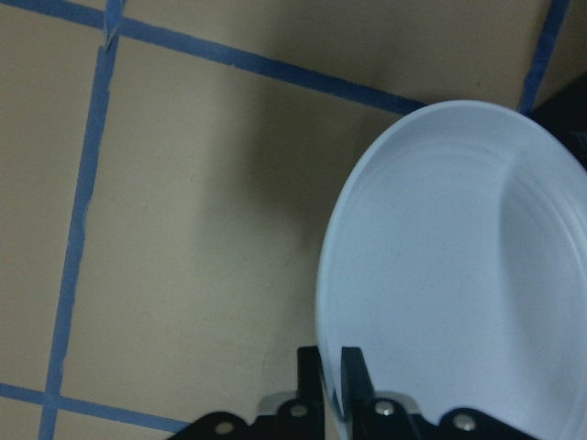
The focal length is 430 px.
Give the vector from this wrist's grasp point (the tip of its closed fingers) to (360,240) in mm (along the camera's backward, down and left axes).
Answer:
(-43, -48, -19)

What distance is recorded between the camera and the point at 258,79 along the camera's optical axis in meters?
0.24

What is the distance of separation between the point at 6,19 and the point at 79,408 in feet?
0.79

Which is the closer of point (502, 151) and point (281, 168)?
point (502, 151)

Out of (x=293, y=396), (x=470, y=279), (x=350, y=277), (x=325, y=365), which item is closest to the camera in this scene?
(x=293, y=396)

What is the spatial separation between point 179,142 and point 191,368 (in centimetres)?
14.4

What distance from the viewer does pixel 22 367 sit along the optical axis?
0.27 metres

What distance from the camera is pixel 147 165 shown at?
249mm

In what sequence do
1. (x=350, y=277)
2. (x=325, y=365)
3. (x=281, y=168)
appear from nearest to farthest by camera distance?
(x=325, y=365) → (x=350, y=277) → (x=281, y=168)

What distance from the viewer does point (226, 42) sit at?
0.778 feet

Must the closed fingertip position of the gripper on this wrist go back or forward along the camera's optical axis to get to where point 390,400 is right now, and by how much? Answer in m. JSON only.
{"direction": "back", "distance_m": 0.043}

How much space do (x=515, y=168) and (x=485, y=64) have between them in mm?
66

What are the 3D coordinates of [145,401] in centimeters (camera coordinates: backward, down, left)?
(-28.0, 11.9, 9.9)

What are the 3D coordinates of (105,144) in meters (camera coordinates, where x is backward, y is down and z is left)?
(-0.246, -0.045, 0.110)

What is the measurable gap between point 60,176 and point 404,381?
222 mm

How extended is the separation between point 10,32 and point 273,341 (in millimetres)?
235

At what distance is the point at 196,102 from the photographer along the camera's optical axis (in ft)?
0.80

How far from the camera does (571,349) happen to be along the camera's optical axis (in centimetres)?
23.6

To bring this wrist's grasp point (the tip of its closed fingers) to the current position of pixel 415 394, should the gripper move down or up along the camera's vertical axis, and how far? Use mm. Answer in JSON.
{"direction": "down", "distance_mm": 29}

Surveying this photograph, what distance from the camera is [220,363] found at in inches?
10.87

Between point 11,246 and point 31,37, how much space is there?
0.12 m

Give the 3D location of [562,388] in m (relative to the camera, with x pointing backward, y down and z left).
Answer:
(-0.232, 0.091, -0.146)

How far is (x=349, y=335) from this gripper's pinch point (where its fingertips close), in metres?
0.04

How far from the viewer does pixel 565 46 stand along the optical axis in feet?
0.80

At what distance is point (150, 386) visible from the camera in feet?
0.91

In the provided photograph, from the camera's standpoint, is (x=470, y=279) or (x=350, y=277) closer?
(x=350, y=277)

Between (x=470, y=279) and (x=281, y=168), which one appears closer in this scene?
(x=470, y=279)
